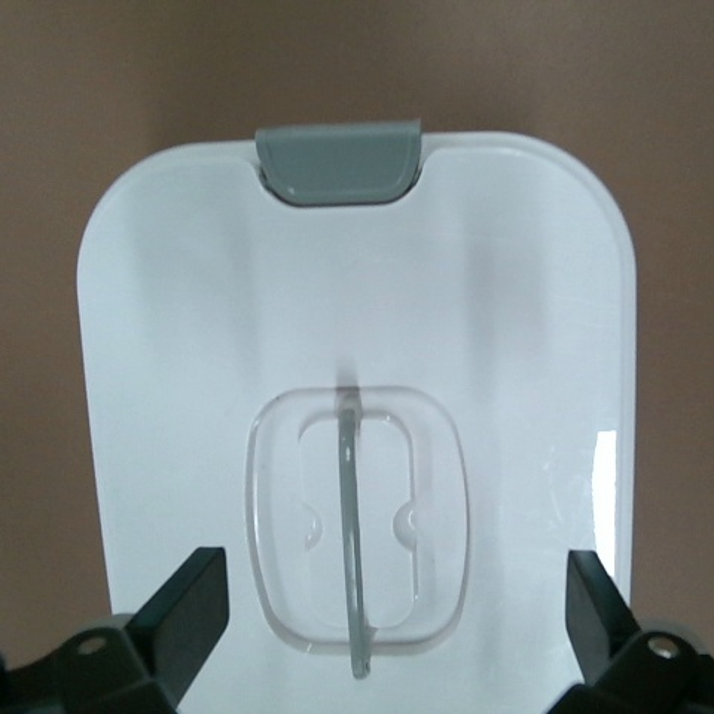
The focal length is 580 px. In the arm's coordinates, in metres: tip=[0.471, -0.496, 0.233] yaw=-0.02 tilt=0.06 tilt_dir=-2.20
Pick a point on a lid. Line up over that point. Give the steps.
Lid: pixel (371, 397)
Going straight down, the gripper lands at: (415, 480)
Error right in the picture ≈ -0.018 m
Error up in the picture ≈ 0.037 m
Picture right, in the arm's axes = (cos(yaw), sin(yaw)) = (cos(-0.02), sin(-0.02)) = (1.000, -0.020)
Picture up, in the arm's axes = (-sin(yaw), cos(yaw)) = (0.020, 1.000)
Move = error right * picture right + error up * picture up = -0.018 * (1.000, -0.020) + 0.037 * (0.020, 1.000) = (-0.017, 0.037) m
Target = tip + move = (0.471, -0.496) + (-0.017, 0.037) = (0.454, -0.459) m
Distance to move = sqrt((-0.017)^2 + 0.037^2) = 0.041 m
Lined up to begin with (within 0.02 m)? 0.041 >= 0.02, so no
